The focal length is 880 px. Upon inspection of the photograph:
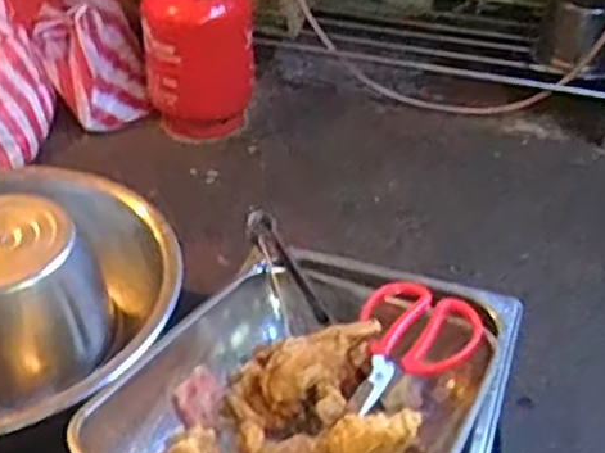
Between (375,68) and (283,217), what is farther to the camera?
(375,68)

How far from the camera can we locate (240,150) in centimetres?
228.0

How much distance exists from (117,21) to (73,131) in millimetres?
352

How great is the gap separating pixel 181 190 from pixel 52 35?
1.716ft

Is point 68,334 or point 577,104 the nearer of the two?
point 68,334

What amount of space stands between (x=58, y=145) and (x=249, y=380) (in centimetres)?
166.7

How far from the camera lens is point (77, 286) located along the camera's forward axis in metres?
0.811

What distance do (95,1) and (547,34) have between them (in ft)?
4.052

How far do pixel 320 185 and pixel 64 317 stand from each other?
142.2 cm

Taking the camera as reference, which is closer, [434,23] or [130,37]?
[130,37]

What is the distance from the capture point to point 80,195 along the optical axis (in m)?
0.878

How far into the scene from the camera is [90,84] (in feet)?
7.508

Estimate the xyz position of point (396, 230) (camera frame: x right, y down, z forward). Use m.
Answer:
(0.220, 0.009, 2.081)

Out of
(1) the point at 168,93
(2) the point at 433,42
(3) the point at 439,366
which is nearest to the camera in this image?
(3) the point at 439,366

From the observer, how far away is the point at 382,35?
2.796 metres

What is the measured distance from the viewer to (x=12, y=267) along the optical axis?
78.8 cm

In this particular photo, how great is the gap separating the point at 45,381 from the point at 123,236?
165mm

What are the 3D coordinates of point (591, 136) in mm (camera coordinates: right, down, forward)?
(793, -247, 2451)

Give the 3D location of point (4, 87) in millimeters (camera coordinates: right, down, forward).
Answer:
(-744, -346, 2181)

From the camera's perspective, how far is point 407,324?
0.794 metres

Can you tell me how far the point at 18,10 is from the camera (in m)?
2.284

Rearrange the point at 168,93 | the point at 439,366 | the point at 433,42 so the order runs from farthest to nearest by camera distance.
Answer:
the point at 433,42 → the point at 168,93 → the point at 439,366

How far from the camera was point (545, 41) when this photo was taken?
2.412m
